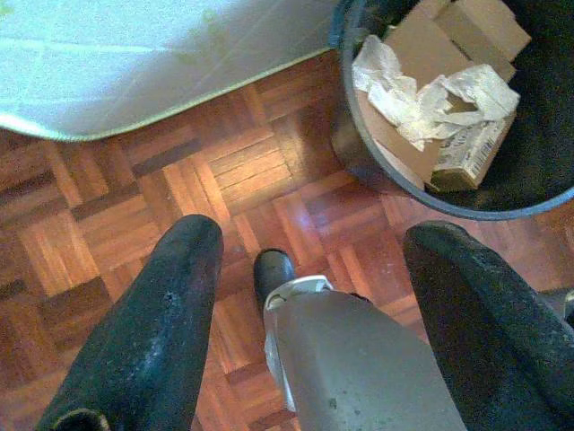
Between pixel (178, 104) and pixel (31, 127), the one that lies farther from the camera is pixel (178, 104).
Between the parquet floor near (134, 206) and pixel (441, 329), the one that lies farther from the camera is the parquet floor near (134, 206).
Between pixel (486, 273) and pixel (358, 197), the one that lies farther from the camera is pixel (358, 197).
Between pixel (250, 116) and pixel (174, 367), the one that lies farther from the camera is pixel (250, 116).
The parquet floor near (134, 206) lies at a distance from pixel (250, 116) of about 24.9 centimeters.
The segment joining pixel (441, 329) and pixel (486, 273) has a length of 2.1 centimeters.
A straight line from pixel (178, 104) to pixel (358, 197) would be 33.1 centimeters long.
